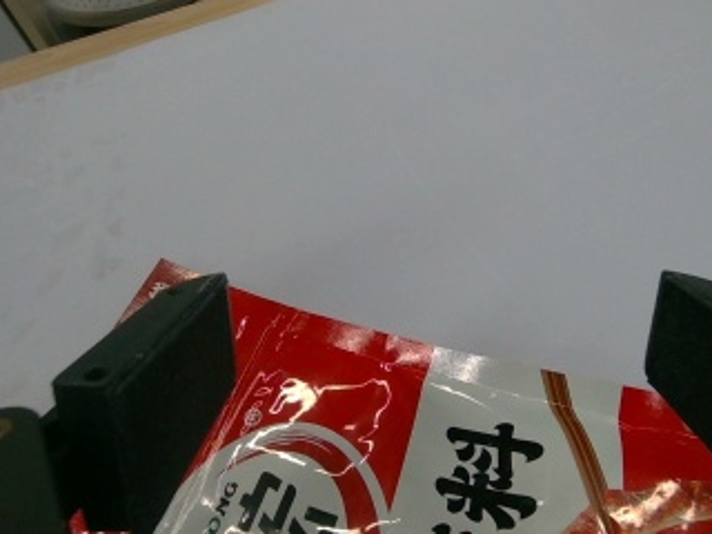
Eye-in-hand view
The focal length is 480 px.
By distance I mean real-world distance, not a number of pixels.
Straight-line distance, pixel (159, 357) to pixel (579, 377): 0.125 meters.
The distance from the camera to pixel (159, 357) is 0.070 meters.
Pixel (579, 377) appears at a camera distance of 0.145 meters.
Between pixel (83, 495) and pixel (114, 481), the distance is 0.005 meters.
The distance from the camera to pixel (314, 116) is 0.258 meters.
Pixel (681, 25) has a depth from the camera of 0.279 meters.
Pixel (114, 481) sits 0.063 meters from the camera.
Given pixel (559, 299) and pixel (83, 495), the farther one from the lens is pixel (559, 299).
